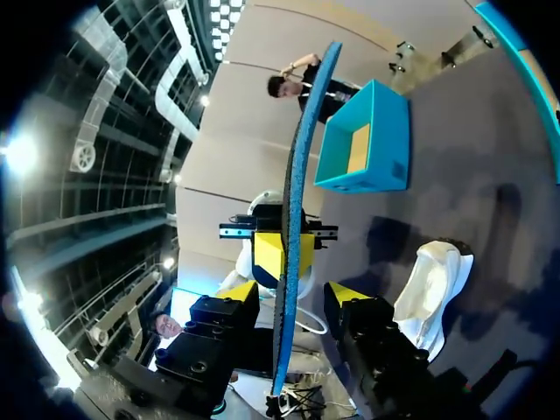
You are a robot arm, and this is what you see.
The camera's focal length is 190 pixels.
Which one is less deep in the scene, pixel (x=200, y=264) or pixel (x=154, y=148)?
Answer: pixel (x=200, y=264)
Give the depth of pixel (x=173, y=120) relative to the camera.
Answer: 12.8 ft
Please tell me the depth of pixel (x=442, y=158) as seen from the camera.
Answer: 1.0 ft
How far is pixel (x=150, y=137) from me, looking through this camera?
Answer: 11.9 ft
